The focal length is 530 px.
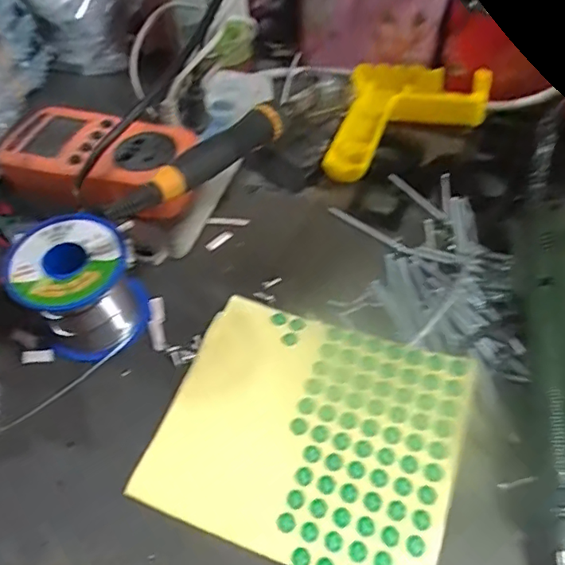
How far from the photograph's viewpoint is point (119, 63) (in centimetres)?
56.6

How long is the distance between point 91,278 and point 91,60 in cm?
36.8

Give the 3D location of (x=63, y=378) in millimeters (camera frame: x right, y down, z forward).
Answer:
(-132, 58, 321)

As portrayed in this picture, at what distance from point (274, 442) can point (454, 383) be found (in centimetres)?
10.5

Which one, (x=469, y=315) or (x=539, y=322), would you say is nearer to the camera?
(x=539, y=322)

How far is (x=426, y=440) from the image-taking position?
28.0 cm

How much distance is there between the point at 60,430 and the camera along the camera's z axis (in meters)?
0.302

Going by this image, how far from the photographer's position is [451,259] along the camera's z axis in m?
0.370

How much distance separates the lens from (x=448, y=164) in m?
0.431

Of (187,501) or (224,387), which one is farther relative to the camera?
(224,387)

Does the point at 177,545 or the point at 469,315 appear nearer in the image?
the point at 177,545

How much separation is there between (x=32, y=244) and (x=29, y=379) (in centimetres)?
8.4

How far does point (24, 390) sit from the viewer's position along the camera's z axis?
1.048 feet

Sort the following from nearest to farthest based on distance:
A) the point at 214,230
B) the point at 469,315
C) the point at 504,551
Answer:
the point at 504,551
the point at 469,315
the point at 214,230

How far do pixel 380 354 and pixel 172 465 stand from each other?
13.1 cm

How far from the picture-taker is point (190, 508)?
10.61 inches

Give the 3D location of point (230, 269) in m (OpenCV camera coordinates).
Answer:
(-0.037, -0.009, 0.376)

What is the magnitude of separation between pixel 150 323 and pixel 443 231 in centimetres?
21.9

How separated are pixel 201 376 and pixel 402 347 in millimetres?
119

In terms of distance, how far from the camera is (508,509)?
0.262 m

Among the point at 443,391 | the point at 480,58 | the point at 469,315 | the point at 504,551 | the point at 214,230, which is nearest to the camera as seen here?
the point at 504,551

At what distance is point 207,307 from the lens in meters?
0.355

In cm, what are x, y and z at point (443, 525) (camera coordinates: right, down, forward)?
(7.7, 11.6, 25.4)
